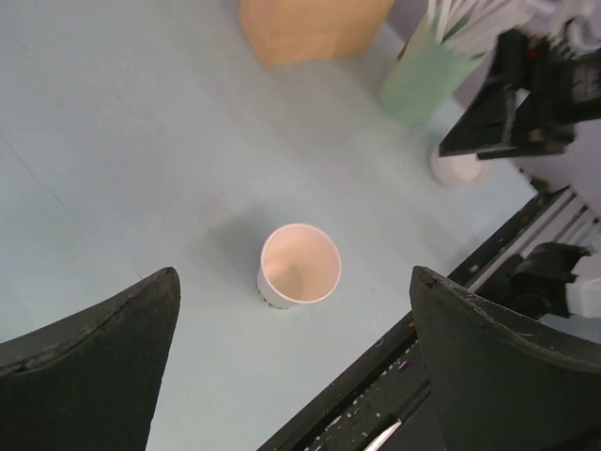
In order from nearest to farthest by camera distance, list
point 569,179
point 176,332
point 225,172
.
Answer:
point 176,332 < point 225,172 < point 569,179

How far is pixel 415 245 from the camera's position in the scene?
609 millimetres

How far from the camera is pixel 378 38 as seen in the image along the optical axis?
76.1 centimetres

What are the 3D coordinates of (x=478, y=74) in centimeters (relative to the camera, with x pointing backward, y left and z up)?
(-75.9, -33.6, 28.5)

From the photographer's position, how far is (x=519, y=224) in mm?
690

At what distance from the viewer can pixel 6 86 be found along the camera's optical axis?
526 millimetres

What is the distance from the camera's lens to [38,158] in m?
0.502

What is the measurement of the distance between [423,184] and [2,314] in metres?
0.591

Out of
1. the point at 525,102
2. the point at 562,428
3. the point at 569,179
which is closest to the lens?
the point at 562,428

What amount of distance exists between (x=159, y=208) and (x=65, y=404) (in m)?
0.471

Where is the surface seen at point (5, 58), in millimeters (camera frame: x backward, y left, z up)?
(-540, 400, 226)

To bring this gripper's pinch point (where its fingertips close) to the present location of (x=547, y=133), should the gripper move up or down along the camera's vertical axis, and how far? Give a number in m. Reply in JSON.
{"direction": "up", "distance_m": 0.099}

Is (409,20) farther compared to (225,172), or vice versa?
(409,20)

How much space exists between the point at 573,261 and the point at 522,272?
5.6cm

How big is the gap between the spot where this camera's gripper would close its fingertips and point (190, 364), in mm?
365

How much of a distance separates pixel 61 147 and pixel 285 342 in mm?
379

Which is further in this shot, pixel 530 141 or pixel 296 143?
pixel 296 143

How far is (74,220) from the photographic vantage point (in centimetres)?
48.6

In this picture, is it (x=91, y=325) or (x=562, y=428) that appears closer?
(x=562, y=428)

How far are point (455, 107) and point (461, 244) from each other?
276 mm

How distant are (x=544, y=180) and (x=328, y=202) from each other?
18.38 inches

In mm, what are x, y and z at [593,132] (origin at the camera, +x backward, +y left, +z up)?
(-675, -494, 157)

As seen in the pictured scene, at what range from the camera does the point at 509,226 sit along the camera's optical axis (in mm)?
679

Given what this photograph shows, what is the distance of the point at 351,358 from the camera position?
517mm

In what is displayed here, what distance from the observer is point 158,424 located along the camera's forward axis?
431mm

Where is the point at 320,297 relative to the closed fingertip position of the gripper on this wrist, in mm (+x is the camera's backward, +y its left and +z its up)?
(-275, -23, -57)

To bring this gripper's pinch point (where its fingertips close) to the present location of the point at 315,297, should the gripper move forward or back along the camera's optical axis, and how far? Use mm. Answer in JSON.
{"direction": "forward", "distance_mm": 306}
